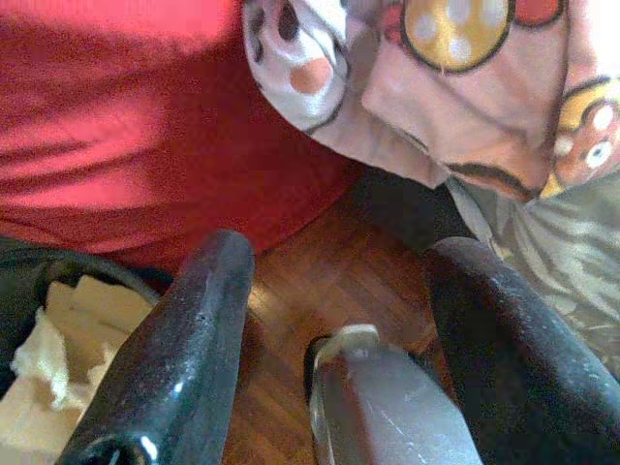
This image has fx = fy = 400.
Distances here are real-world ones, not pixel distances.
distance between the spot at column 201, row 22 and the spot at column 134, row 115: 70 mm
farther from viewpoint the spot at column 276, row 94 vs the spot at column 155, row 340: The spot at column 276, row 94
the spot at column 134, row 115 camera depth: 240 mm
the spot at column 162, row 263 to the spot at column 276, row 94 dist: 258 mm
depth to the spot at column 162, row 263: 432 mm
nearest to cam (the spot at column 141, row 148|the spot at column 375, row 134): The spot at column 141, row 148
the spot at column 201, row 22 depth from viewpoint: 215 mm
